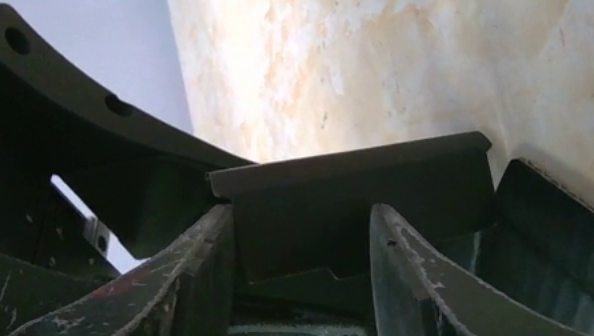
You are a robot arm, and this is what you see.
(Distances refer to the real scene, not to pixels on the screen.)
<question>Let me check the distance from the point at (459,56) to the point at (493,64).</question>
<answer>1.6 cm</answer>
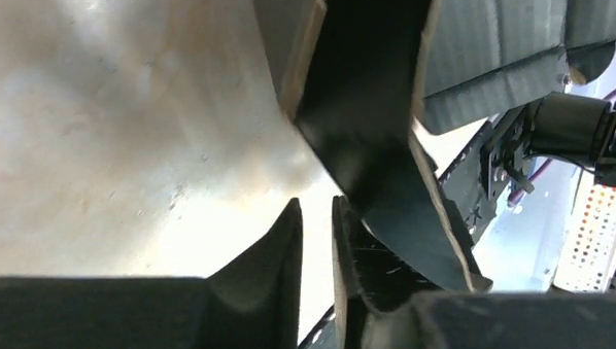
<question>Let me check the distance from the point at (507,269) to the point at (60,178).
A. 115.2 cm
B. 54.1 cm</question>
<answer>B</answer>
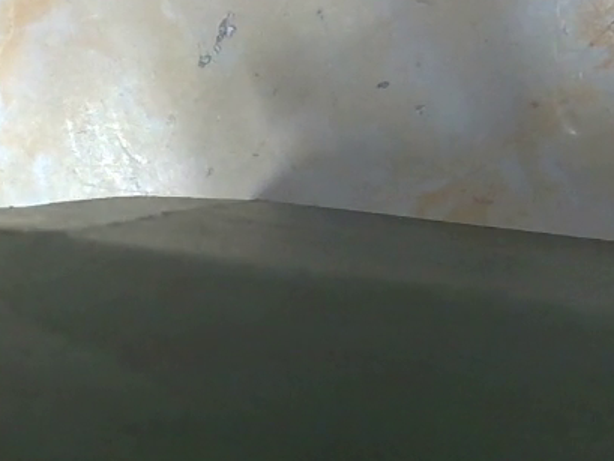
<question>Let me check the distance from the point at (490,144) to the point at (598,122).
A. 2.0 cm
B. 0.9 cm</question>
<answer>A</answer>
